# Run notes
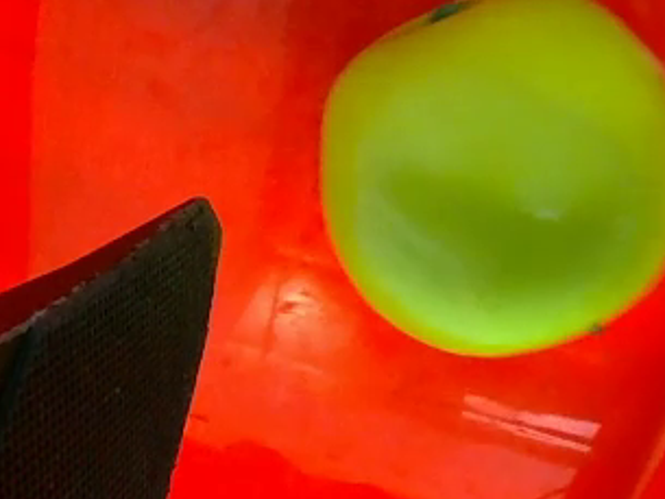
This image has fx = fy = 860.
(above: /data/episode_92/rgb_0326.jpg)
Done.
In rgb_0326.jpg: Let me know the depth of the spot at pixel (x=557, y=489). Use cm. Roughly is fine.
29 cm
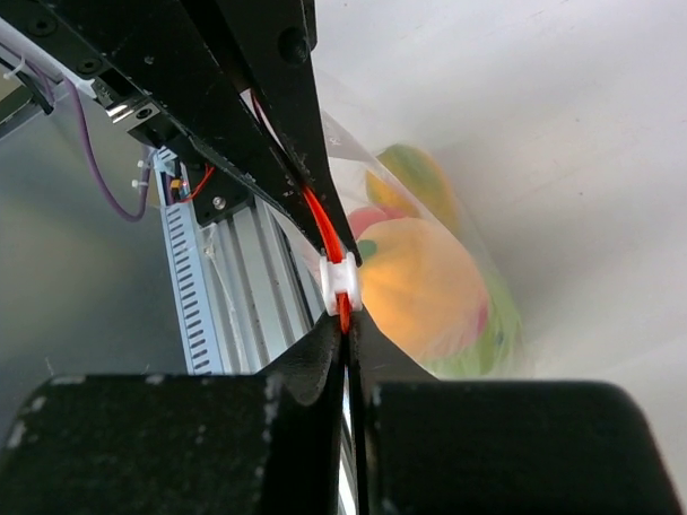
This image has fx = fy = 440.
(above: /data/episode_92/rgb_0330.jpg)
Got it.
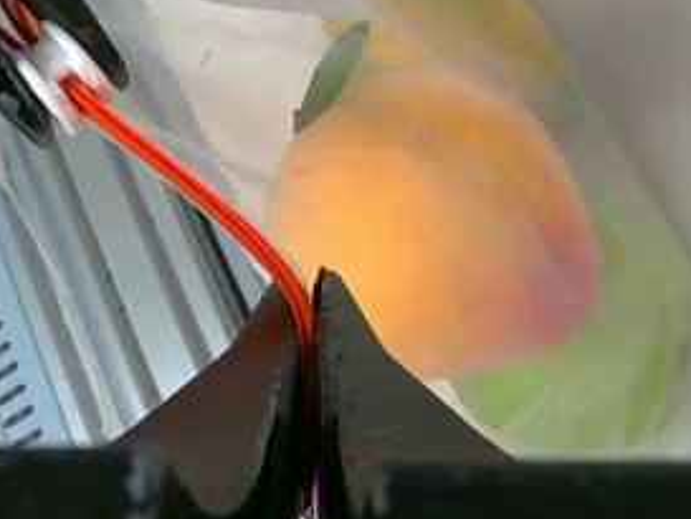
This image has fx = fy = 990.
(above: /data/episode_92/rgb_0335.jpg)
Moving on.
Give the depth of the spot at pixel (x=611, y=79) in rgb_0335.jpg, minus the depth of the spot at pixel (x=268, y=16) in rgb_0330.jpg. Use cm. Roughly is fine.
26 cm
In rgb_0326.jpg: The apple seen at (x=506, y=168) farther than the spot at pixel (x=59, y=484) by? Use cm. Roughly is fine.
5 cm
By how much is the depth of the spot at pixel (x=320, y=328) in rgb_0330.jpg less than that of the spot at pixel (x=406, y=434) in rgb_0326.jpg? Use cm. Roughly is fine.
17 cm
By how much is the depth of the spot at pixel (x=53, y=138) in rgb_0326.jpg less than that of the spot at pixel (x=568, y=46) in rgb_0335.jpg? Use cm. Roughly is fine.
11 cm
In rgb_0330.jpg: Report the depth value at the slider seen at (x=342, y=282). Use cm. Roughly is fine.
14 cm
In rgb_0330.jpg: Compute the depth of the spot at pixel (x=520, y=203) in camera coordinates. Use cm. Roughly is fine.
37 cm
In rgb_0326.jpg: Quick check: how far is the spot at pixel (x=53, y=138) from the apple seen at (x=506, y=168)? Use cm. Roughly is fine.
16 cm
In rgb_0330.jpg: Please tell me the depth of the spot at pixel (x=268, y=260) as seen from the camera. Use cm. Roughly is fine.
45 cm
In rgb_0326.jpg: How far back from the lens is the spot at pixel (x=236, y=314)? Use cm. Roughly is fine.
28 cm
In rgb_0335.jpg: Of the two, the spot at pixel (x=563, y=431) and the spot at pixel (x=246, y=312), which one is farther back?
the spot at pixel (x=246, y=312)
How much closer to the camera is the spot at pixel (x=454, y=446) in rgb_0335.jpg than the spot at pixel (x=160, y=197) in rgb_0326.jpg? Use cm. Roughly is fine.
18 cm
